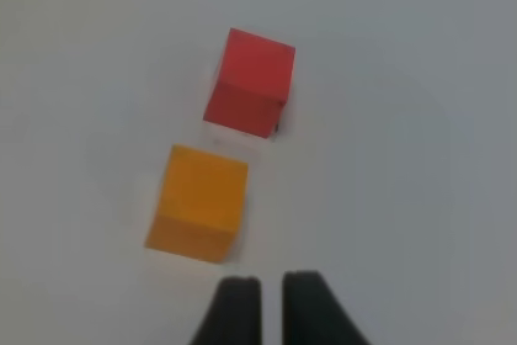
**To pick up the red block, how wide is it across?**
4.0cm

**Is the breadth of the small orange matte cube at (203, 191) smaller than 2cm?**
No

